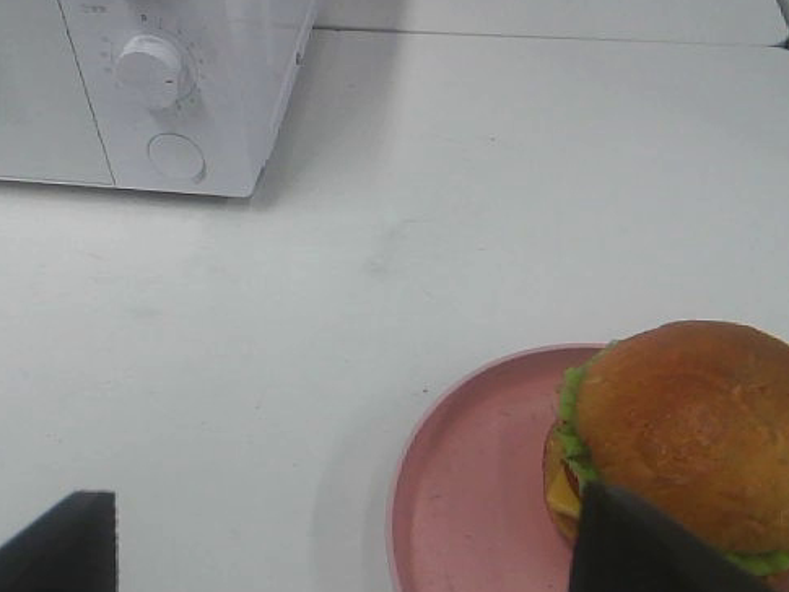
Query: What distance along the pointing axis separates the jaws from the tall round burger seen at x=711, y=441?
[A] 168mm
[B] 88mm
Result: A
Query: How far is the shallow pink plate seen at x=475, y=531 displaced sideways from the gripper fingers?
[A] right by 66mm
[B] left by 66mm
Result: A
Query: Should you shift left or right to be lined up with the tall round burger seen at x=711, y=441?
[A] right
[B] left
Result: A
